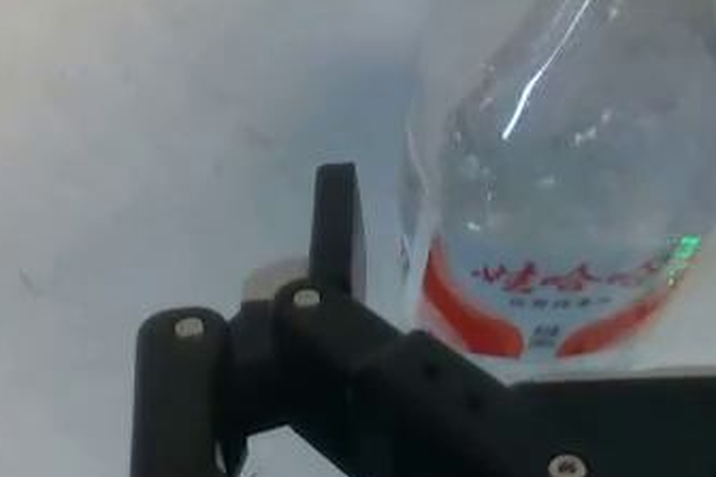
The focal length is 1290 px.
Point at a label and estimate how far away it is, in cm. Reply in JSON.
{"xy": [497, 303], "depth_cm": 25.6}
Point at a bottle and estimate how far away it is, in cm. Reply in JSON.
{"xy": [582, 113], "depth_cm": 21.8}
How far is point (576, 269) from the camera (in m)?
0.243
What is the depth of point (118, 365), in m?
0.415
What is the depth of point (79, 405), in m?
0.442
